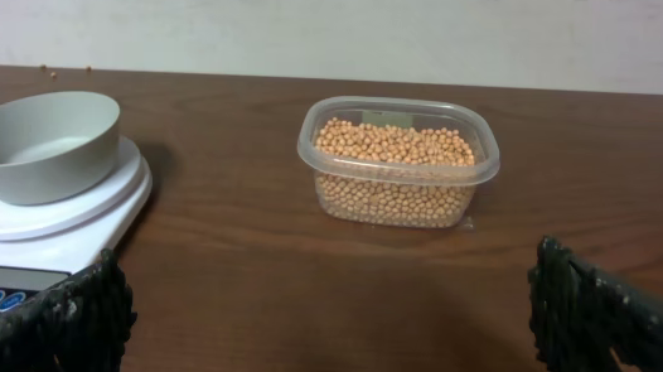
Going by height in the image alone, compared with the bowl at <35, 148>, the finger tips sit lower.
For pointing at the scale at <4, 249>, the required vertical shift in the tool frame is down.
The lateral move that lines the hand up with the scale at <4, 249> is 9.1 inches to the left.
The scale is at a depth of 11.5 inches.
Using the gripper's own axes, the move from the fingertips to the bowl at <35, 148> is 10.1 inches to the left, 3.2 inches down and 10.1 inches forward.
